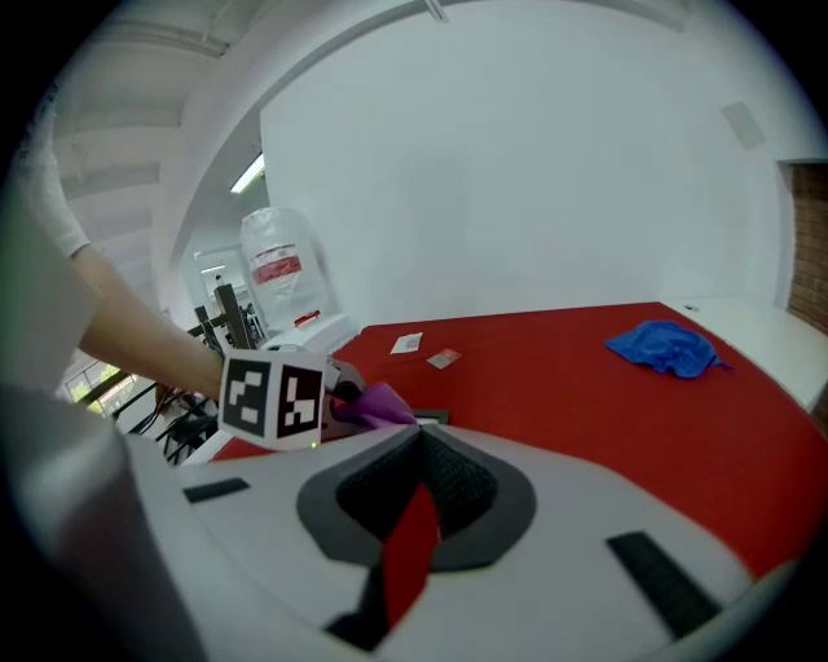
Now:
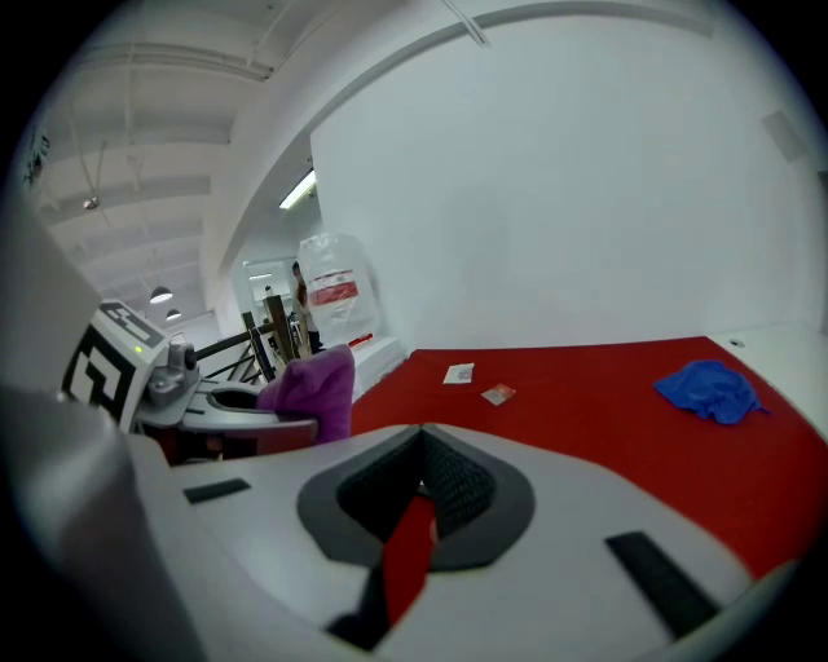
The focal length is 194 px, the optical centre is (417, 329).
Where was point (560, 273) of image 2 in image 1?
[506, 239]
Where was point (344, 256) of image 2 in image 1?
[287, 230]
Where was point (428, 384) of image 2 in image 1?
[376, 356]
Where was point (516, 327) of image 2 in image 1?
[464, 295]
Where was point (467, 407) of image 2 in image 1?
[414, 374]
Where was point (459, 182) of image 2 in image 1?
[404, 152]
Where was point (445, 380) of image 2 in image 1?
[393, 351]
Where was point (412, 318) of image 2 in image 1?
[361, 293]
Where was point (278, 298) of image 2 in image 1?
[229, 286]
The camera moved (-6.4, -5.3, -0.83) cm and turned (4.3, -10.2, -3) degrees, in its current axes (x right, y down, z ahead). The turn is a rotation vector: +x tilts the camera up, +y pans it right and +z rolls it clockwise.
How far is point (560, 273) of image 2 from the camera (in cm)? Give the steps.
Same point in image 1: (506, 239)
Lens distortion: too large to triangulate
Estimated depth ~ 54.0 cm
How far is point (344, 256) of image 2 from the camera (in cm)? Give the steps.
Same point in image 1: (287, 230)
Lens distortion: too large to triangulate
Estimated depth ~ 70.1 cm
